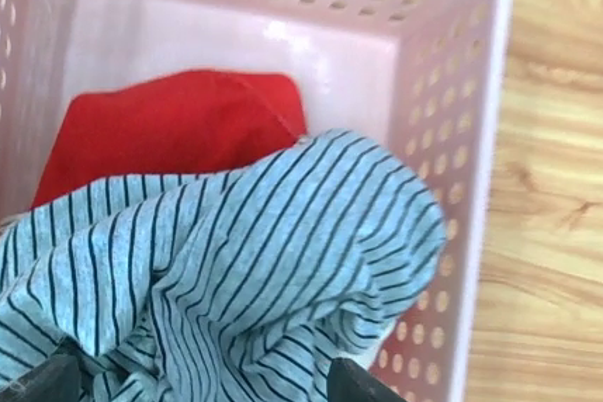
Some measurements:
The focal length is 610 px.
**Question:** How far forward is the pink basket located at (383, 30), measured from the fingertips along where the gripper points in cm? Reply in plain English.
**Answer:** The gripper's remaining advance to be level with the pink basket located at (383, 30) is 21.3 cm.

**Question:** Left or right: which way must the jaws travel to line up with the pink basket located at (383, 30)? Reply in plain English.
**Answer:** In the photo, the pink basket located at (383, 30) is found to the right of the gripper.

